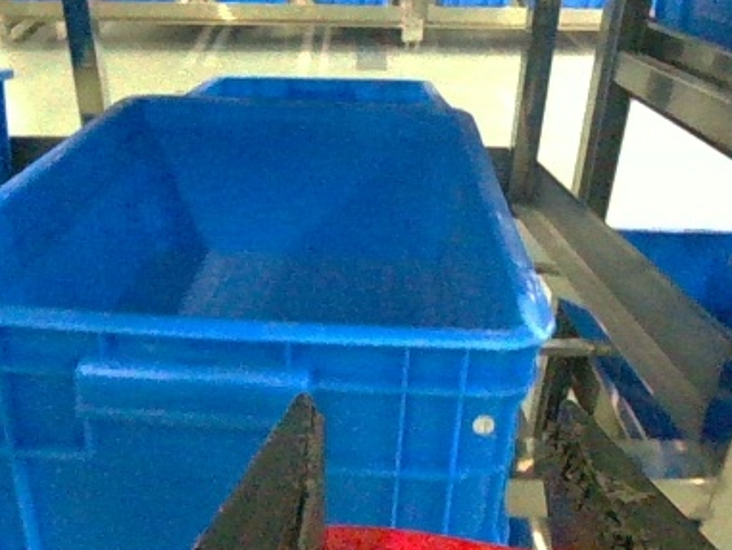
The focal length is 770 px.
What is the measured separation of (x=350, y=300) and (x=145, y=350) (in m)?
0.378

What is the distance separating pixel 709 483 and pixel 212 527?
0.533 meters

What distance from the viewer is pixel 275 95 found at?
108.2 centimetres

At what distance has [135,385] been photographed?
0.339 m

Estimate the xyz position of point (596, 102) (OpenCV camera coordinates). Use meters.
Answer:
(0.324, -0.242, 1.085)

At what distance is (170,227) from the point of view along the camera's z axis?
766 millimetres

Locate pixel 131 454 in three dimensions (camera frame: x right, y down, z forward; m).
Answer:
(-0.112, 0.086, 0.369)

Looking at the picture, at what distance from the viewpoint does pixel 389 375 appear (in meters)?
0.341

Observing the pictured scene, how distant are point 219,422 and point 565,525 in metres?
0.275

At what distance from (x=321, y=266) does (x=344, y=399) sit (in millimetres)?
424

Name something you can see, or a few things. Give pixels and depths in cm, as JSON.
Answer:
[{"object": "dark blue ribbed crate", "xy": [216, 293], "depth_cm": 71.7}]

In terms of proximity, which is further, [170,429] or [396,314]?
[396,314]

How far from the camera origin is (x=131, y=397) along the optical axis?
34.4 centimetres

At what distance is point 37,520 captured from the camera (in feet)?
1.311

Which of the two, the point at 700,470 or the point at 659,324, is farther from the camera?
the point at 659,324

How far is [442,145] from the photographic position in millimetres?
717

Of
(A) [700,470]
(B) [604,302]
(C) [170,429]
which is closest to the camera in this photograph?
(C) [170,429]

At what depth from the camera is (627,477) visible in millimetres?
82
